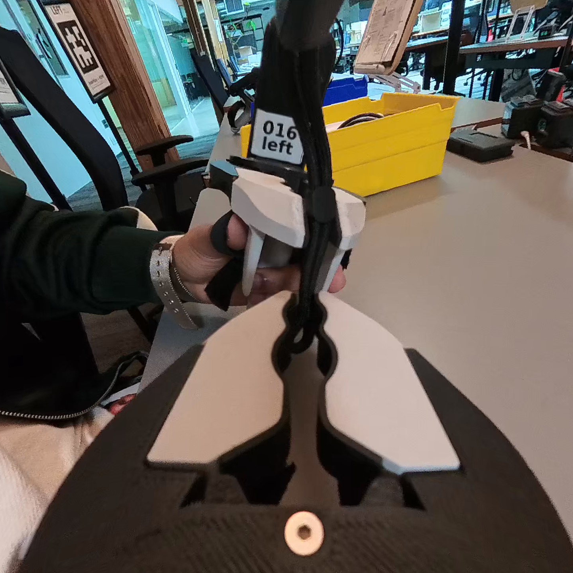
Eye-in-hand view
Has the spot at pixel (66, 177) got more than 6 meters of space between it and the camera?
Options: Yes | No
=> No
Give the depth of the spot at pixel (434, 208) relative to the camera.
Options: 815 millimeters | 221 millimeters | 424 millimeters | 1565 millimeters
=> 424 millimeters
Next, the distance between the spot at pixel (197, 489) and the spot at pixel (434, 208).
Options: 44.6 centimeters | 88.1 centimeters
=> 44.6 centimeters
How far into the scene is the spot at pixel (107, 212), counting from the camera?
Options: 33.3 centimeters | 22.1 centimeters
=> 33.3 centimeters
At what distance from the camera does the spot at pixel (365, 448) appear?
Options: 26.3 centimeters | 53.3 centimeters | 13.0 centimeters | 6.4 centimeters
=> 6.4 centimeters
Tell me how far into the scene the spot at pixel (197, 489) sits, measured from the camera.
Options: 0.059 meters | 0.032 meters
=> 0.059 meters
